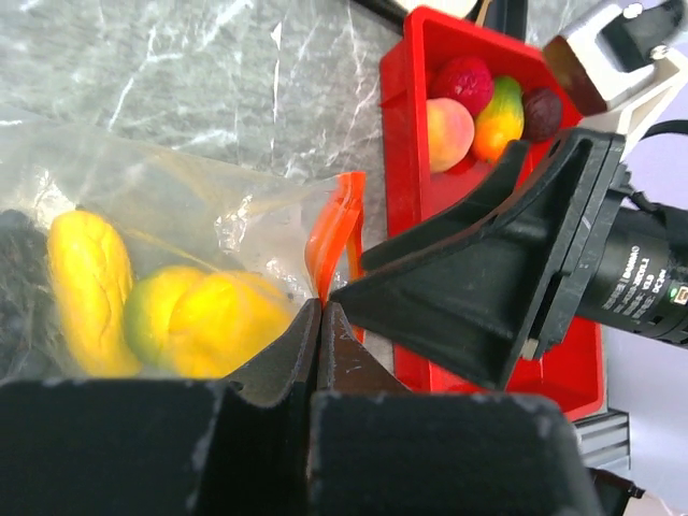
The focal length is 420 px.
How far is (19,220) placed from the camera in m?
0.289

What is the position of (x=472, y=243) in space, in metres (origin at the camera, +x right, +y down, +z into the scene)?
(0.050, -0.007, 0.162)

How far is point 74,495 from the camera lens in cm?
2.8

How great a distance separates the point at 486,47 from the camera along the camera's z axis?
442mm

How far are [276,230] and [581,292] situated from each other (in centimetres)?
27.2

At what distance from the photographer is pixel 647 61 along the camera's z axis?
0.542ft

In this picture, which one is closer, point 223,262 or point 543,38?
point 223,262

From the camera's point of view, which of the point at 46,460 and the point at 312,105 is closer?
the point at 46,460

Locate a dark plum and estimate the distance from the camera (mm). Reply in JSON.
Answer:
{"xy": [541, 108], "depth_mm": 512}

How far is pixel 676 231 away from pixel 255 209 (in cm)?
30.0

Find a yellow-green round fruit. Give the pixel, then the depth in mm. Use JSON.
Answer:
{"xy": [161, 312], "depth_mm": 267}

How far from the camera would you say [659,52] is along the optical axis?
164mm

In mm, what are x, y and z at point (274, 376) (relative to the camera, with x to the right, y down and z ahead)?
(-13, 22, 81)

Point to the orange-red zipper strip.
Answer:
(333, 231)

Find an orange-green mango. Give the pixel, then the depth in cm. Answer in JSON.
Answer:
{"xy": [500, 113], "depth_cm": 47.5}

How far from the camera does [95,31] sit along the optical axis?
1.039ft

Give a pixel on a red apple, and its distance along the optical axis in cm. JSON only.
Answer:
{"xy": [468, 81], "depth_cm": 44.3}

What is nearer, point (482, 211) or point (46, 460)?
point (46, 460)

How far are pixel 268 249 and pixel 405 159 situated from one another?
161 mm

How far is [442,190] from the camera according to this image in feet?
1.620

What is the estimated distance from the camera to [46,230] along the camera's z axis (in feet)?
0.974

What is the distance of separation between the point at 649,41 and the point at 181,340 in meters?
0.276

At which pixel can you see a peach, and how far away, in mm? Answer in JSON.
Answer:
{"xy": [449, 131], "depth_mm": 411}
